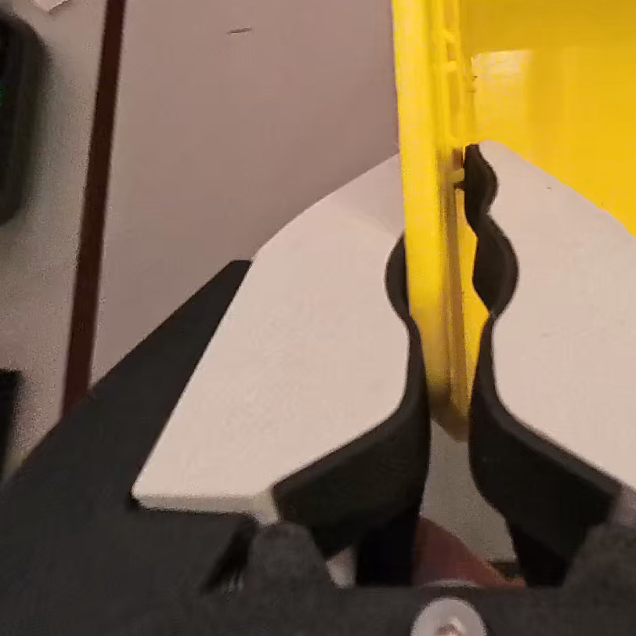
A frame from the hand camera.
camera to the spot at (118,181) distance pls It's about 22.0 cm away.
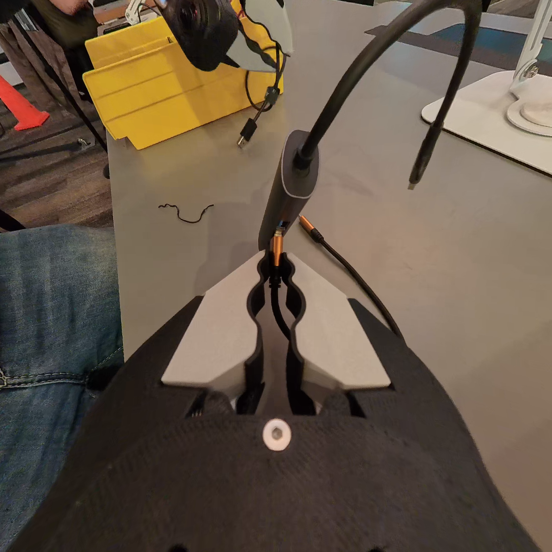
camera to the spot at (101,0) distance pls It's about 130.7 cm away.
